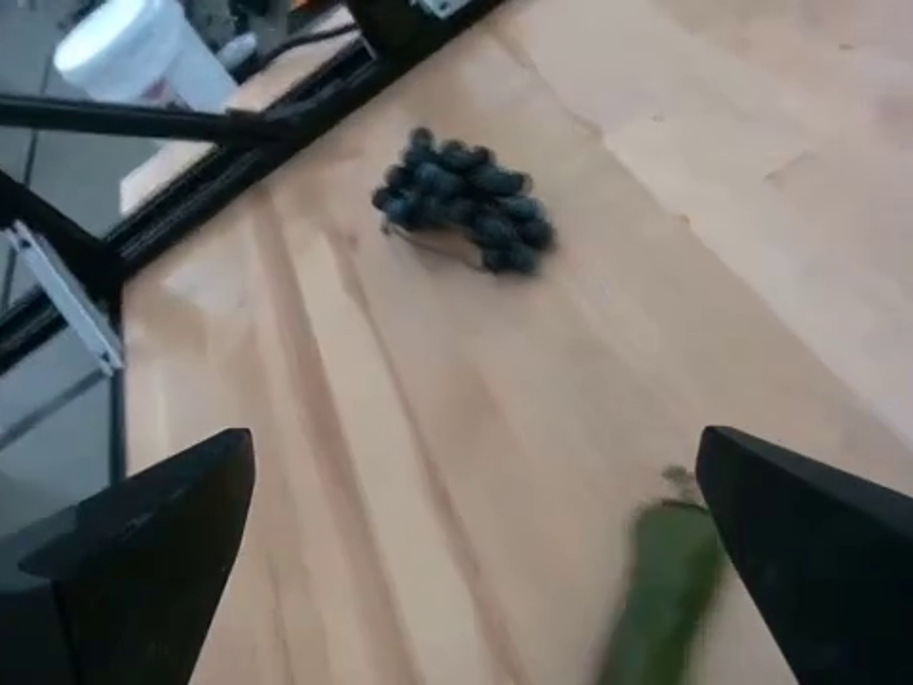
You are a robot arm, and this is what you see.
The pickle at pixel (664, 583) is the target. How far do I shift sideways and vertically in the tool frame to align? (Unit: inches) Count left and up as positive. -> -3.4, -4.5
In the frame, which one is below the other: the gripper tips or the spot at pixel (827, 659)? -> the spot at pixel (827, 659)
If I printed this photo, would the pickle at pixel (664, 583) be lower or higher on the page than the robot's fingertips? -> lower
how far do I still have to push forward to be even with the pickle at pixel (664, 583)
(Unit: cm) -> 9.4
